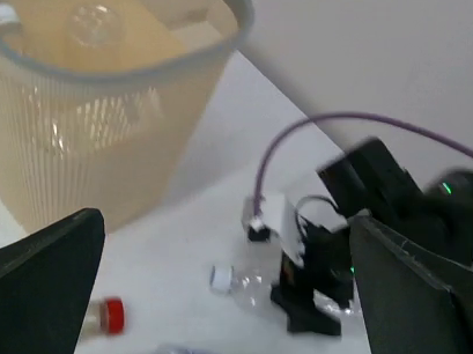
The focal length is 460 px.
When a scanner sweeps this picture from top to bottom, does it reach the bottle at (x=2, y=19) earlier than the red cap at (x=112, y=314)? Yes.
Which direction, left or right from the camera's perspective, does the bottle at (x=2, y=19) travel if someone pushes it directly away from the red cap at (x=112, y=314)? Left.
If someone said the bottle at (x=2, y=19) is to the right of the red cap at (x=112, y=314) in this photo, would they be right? No.
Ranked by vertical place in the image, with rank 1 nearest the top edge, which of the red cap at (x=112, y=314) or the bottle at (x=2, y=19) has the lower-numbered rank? The bottle.
